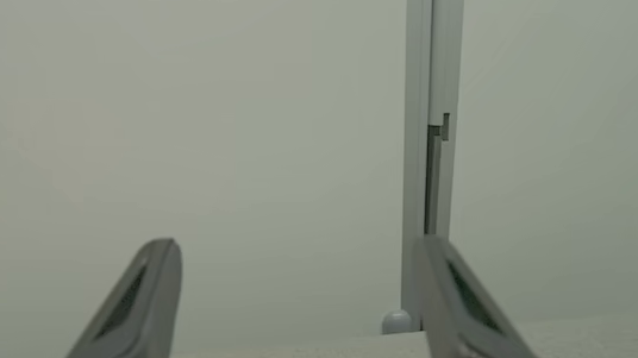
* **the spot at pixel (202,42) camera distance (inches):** 25.6
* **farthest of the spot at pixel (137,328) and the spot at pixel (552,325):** spot at pixel (552,325)
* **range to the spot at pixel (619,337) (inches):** 18.8
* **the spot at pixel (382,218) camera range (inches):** 29.6
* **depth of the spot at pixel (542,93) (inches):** 29.4
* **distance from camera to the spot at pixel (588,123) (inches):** 30.1
